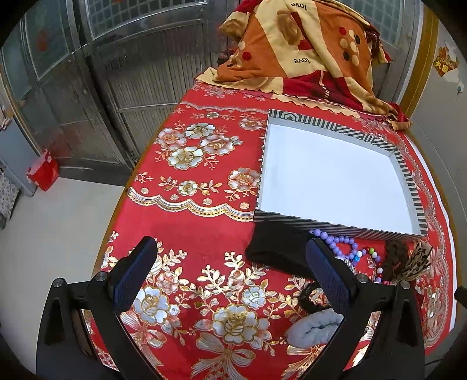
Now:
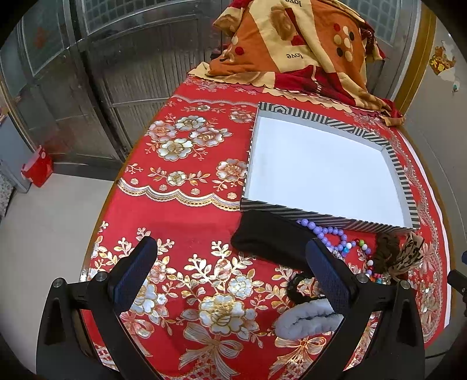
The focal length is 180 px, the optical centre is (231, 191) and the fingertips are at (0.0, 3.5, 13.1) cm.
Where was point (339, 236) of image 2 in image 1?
[350, 245]
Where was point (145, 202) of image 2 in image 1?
[156, 212]
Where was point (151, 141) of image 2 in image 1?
[161, 150]
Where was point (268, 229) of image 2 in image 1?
[282, 239]
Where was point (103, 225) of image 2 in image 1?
[113, 235]
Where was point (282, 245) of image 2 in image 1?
[296, 256]
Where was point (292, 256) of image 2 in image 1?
[304, 266]
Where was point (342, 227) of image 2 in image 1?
[353, 236]
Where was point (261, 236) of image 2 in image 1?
[275, 247]
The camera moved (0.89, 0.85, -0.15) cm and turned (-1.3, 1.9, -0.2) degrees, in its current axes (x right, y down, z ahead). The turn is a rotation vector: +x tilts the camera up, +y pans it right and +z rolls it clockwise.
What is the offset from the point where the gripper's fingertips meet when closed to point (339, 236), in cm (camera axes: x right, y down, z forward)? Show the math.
Same point in image 1: (350, 245)
Lens distortion: too large to triangulate
Depth: about 21.6 cm
Right of the camera: about 15.3 cm
Down from the camera: about 6.5 cm
Offset = (right, down, depth) - fingertips = (15.3, 6.5, 21.6) - (0.0, 3.5, 13.1) = (15.3, 3.0, 8.5) cm
Between the fingers? no
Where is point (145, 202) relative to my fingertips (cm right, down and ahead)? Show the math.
Same point in image 1: (156, 212)
Lens distortion: small
With the camera's turn undone = (156, 212) rotated by (1.3, -1.9, 0.2) degrees = (149, 208)
Shift in y = 208 - 202 = 6 px, too small to triangulate
Depth: about 23.9 cm
Right of the camera: about -12.4 cm
Down from the camera: about 1.7 cm
Offset = (right, down, depth) - fingertips = (-12.4, 1.7, 23.9) - (0.0, 3.5, 13.1) = (-12.4, -1.8, 10.8) cm
Between the fingers? no
